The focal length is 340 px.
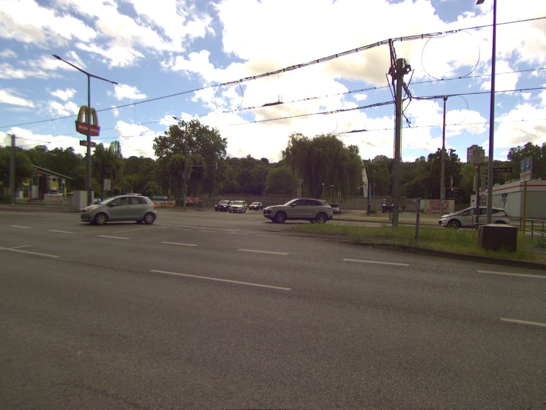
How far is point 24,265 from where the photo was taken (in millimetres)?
6720

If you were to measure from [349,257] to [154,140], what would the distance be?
205 feet

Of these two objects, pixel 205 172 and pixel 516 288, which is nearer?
pixel 516 288

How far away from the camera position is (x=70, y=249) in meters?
8.85

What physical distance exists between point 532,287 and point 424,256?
288cm

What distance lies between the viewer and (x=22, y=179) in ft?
200

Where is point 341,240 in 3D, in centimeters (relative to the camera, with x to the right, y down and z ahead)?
(240, 118, 1187)

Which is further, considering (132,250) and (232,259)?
(132,250)

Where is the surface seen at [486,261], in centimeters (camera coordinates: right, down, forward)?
(517, 132, 834)

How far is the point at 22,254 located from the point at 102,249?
180 centimetres

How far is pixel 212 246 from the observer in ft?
32.2

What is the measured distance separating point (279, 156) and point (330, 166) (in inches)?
369

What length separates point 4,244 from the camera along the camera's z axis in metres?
9.29

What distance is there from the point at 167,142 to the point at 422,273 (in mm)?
63739

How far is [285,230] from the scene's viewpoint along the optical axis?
50.1 ft

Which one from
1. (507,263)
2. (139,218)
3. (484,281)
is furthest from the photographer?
(139,218)

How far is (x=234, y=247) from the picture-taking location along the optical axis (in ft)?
32.5

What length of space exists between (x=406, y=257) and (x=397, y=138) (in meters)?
9.11

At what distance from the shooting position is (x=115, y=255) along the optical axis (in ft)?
27.0

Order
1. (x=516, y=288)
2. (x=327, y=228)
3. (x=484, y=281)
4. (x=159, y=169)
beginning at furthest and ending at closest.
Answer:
(x=159, y=169) > (x=327, y=228) > (x=484, y=281) > (x=516, y=288)

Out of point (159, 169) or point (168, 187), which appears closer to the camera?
point (168, 187)

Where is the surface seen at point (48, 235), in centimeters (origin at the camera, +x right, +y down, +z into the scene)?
(-775, 101, 1132)

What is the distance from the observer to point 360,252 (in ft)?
30.7
